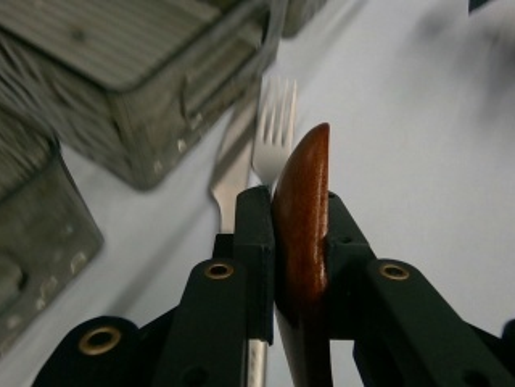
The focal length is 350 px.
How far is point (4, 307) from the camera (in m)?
0.131
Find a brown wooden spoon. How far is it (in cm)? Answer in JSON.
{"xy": [300, 197], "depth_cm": 8.2}
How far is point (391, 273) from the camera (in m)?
0.071
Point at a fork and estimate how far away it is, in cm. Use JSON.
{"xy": [272, 149], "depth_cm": 22.4}
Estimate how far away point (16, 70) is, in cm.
16.1
